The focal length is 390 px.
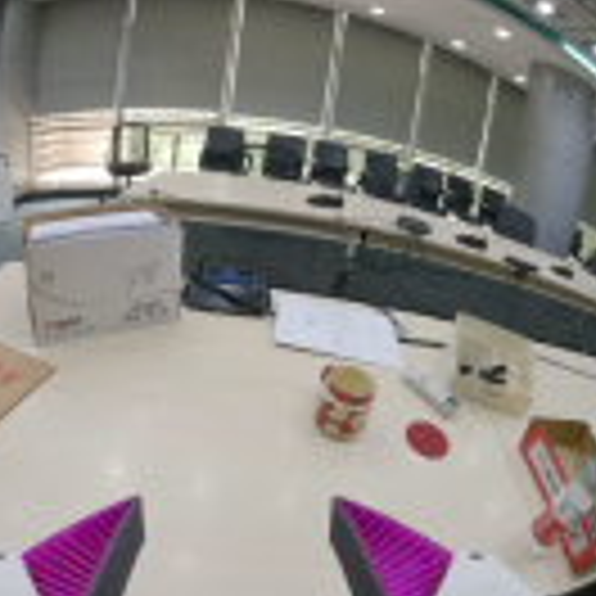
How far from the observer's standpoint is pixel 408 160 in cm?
551.4

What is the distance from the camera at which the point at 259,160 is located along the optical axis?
4759mm

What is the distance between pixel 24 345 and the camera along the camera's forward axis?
0.652m

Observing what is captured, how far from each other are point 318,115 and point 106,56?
2.918 metres

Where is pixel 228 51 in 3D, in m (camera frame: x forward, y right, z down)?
(4.305, -0.753, -3.227)

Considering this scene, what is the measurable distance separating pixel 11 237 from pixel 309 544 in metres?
3.832

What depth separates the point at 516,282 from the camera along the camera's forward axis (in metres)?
2.125

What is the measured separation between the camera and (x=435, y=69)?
4907 mm

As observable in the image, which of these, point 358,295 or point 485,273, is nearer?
point 485,273

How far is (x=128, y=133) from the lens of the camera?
448.0cm

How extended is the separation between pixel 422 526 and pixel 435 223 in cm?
233.2

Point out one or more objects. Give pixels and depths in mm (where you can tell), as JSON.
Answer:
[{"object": "package", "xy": [575, 485]}, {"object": "jar", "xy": [349, 399], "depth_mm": 578}]

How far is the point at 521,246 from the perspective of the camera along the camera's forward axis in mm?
2857

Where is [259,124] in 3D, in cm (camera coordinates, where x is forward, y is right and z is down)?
(488.1, -43.4, -233.1)

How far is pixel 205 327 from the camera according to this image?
83.7cm

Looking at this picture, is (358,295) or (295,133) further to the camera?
(295,133)

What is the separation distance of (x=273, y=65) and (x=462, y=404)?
505.6 cm
